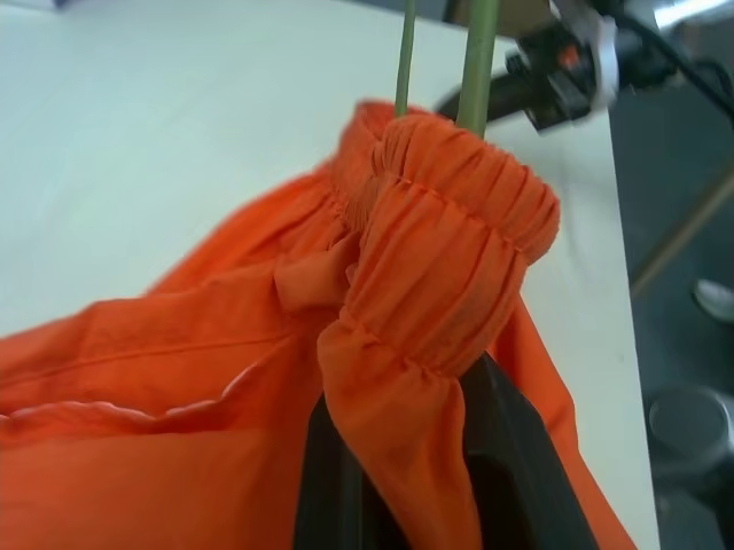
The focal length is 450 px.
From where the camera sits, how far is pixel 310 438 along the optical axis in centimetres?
6.2

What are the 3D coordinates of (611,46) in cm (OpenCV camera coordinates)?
(13.0, -12.4, 23.7)

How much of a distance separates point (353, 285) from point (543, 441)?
0.03 meters

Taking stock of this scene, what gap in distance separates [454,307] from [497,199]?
0.02m

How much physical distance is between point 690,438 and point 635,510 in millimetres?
222

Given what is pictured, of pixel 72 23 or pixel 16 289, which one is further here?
pixel 72 23

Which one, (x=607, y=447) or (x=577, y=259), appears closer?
(x=607, y=447)

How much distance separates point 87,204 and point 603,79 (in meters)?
0.33

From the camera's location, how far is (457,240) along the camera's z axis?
6.1 cm

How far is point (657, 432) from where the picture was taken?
0.39 m

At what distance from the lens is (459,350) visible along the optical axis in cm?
6.3

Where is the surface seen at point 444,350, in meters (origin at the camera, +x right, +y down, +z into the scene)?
(0.011, 0.010, 0.062)

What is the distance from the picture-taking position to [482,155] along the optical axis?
0.203 feet

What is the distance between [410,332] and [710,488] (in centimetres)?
42.6

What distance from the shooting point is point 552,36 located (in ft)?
0.84

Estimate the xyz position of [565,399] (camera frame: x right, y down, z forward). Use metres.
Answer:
(0.102, 0.062, 0.232)

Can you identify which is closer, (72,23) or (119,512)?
(119,512)

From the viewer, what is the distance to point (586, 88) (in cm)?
24.9

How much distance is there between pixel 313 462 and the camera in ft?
0.20

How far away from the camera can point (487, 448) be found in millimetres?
59

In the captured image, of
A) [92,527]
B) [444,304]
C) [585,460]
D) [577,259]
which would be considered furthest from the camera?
[577,259]

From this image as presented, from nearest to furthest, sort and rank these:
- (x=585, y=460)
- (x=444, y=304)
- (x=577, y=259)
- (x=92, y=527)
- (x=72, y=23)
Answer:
(x=444, y=304) < (x=92, y=527) < (x=585, y=460) < (x=577, y=259) < (x=72, y=23)

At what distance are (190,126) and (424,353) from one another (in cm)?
38.4
